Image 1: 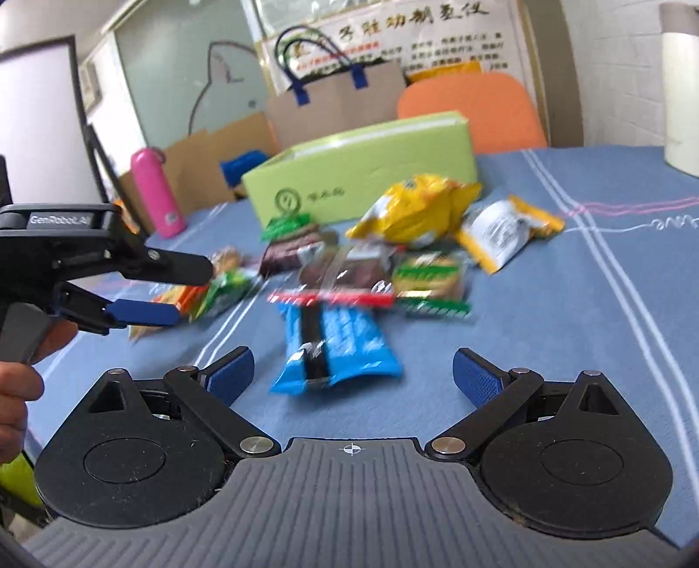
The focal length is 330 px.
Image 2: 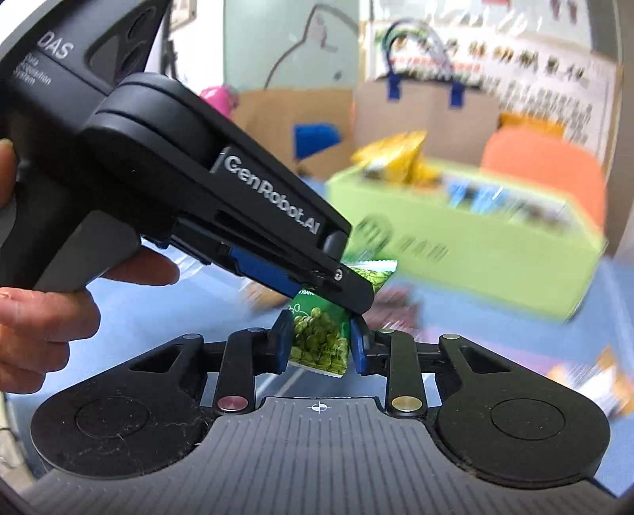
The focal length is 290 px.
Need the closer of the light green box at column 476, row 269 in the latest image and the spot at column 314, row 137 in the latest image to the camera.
light green box at column 476, row 269 in the latest image
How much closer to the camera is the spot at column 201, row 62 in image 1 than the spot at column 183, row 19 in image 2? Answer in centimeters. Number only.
20.4
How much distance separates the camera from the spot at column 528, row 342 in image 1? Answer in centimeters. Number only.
16.4
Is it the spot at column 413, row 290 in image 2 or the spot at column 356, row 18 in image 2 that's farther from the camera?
spot at column 356, row 18 in image 2
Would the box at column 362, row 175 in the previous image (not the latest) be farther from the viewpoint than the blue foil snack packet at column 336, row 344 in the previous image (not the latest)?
Yep
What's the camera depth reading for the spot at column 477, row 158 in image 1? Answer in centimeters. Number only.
47.0
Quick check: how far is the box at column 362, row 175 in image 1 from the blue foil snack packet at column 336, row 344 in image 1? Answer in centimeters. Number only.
23.5
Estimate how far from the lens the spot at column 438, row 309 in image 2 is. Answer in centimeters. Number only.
25.6
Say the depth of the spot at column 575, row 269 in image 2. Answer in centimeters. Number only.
19.6
